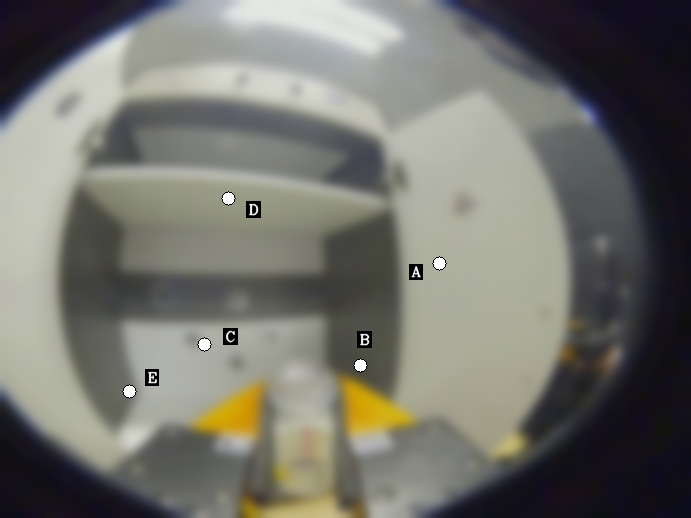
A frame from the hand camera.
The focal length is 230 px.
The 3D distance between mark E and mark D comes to 496 millimeters.
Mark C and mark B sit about 350 millimeters from each other.
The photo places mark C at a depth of 398 millimeters.
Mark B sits 460 millimeters from the camera.
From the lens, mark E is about 228 millimeters away.
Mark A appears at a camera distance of 330 millimeters.
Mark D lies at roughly 314 millimeters from the camera.
